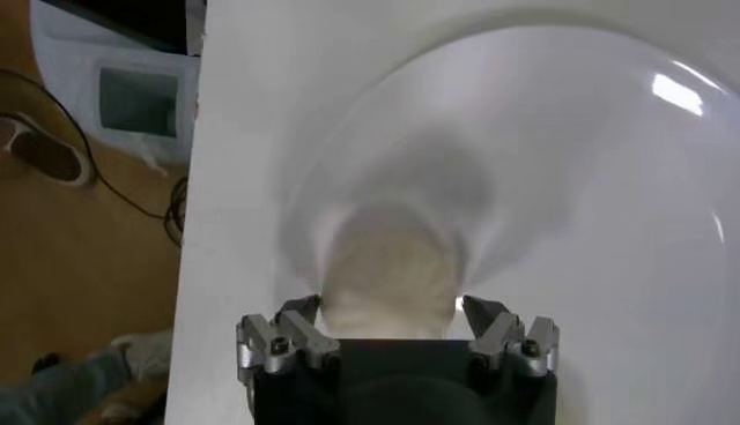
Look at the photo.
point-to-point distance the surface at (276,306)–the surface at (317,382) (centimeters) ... 12
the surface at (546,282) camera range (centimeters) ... 25
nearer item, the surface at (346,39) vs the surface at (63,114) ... surface at (346,39)
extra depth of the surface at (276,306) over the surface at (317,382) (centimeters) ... 11
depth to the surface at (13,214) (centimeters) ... 102
